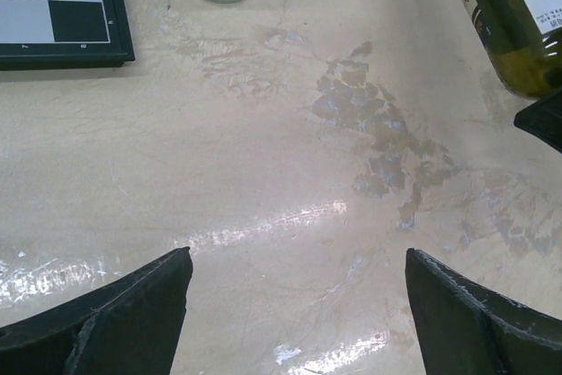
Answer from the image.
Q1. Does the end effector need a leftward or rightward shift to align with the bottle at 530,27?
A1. right

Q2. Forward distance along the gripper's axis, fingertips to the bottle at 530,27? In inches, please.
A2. 8.9 in

